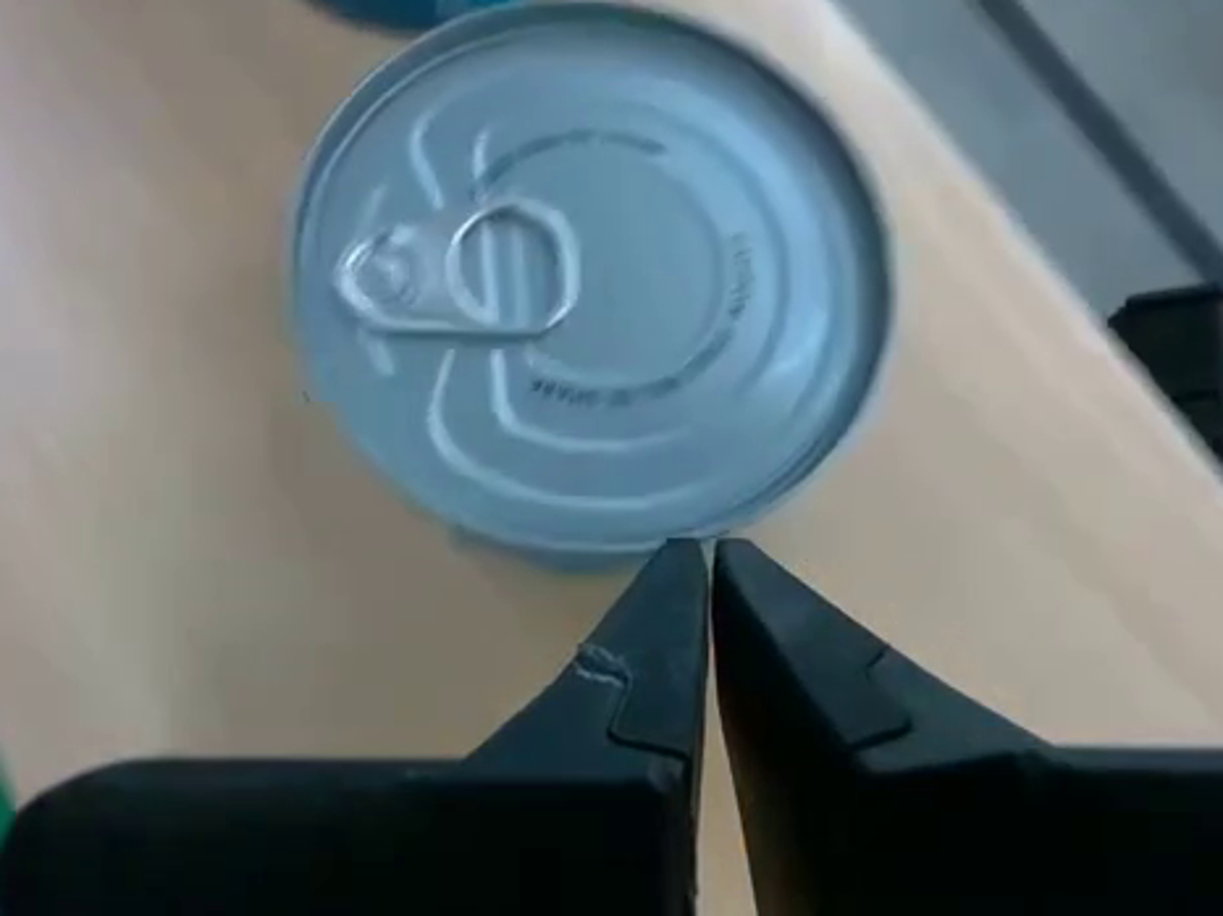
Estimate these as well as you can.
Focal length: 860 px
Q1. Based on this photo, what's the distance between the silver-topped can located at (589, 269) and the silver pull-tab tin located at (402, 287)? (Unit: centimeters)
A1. 3.0 cm

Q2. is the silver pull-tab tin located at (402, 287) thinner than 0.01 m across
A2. No

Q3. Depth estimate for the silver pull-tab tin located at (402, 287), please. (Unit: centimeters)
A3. 13.6 cm

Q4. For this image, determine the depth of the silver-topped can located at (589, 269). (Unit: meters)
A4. 0.135 m

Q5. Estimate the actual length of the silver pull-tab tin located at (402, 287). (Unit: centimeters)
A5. 3.9 cm

